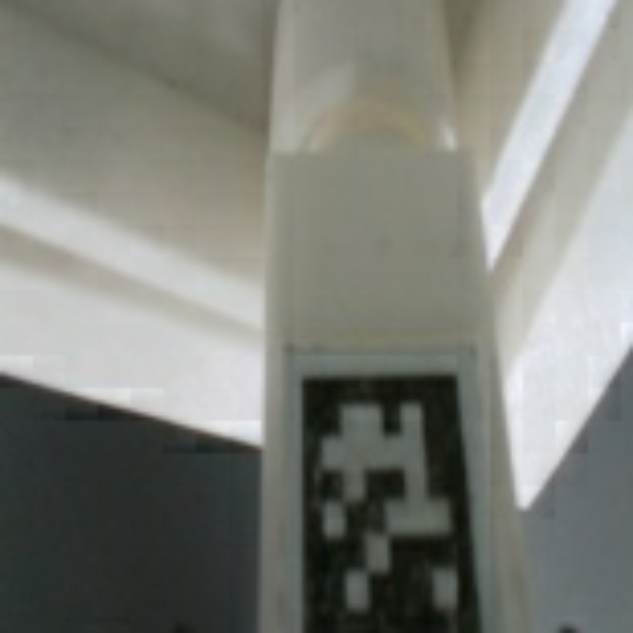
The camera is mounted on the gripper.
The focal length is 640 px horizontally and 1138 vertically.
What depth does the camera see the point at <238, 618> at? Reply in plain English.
Somewhere near 0.23 m.
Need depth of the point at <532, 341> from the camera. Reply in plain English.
It's about 0.12 m away.
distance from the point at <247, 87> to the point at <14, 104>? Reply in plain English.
Approximately 0.04 m.
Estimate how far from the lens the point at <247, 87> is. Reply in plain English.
0.13 m or so.
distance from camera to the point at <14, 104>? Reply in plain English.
About 0.12 m from the camera.
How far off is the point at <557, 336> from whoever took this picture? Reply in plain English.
Somewhere near 0.12 m.
